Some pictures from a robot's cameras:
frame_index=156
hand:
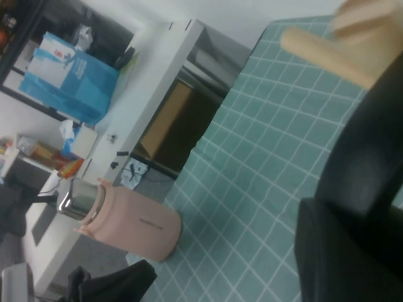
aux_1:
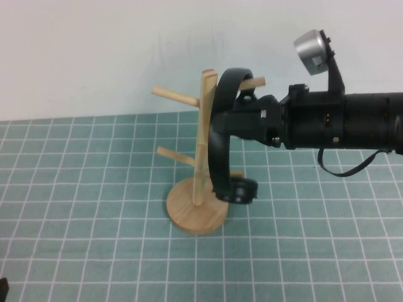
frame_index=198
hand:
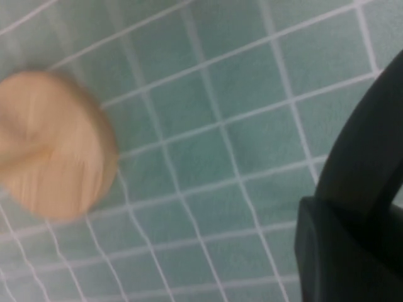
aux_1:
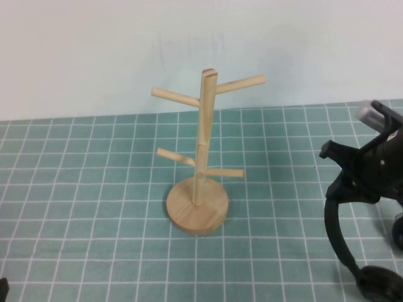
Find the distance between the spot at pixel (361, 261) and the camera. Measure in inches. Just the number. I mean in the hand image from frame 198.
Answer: 3.1
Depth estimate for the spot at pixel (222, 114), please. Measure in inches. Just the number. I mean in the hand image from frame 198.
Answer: 10.1
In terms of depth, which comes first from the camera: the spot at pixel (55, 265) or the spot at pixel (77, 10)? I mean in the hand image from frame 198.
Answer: spot at pixel (77, 10)
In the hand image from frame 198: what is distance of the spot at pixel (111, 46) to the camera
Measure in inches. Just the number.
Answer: 10.9
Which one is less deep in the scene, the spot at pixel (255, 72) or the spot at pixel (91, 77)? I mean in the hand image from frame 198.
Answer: spot at pixel (255, 72)
